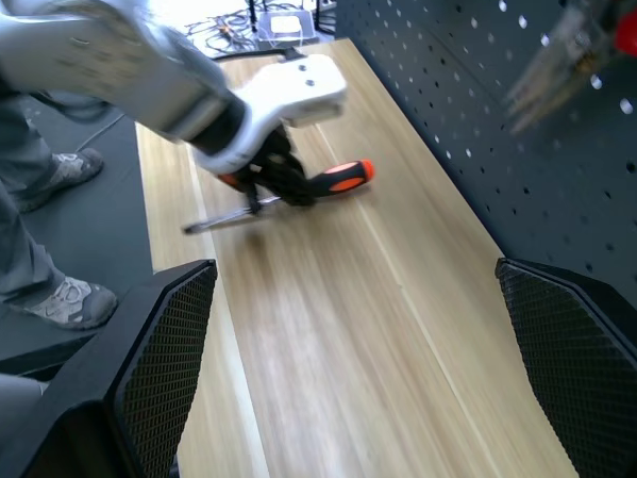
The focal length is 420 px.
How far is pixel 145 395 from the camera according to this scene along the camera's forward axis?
0.07m

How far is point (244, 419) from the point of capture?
27.9 cm

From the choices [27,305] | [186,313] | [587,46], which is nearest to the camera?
[186,313]

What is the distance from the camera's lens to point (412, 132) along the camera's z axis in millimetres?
444

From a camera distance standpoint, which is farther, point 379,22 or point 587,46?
point 379,22

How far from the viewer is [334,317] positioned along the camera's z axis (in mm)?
323

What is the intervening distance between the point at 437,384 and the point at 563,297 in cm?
24.1

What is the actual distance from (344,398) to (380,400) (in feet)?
0.08

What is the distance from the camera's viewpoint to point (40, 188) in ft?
3.81

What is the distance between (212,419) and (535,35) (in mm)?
325

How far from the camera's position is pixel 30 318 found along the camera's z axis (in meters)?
1.06

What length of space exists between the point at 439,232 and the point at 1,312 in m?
1.18

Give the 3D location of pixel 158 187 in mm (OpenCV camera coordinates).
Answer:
(-151, -48, 394)

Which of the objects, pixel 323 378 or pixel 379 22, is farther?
pixel 379 22

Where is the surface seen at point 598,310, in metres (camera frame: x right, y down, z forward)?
(0.048, 0.012, 0.071)

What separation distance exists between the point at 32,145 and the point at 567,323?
1.29 meters

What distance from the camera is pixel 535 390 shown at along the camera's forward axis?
0.291 ft

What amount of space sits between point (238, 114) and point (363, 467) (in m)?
0.25

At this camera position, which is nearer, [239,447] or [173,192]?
[239,447]

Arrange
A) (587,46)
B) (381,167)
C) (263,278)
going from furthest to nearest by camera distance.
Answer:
(381,167)
(263,278)
(587,46)

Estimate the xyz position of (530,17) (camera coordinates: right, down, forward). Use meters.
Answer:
(0.135, -0.141, 0.262)

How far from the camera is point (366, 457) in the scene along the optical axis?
272 millimetres

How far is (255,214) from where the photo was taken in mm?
369
